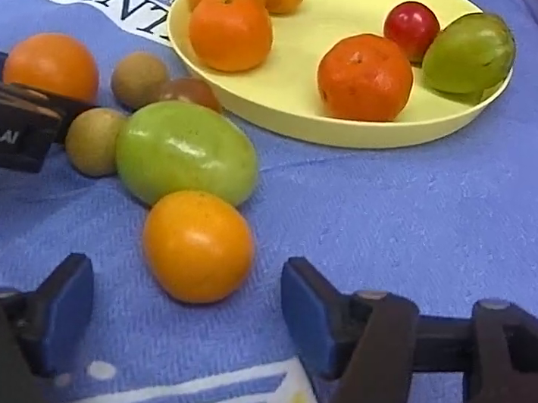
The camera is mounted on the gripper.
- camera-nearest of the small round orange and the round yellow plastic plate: small round orange
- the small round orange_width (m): 0.030
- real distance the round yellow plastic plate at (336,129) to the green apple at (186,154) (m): 0.074
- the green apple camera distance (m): 0.179
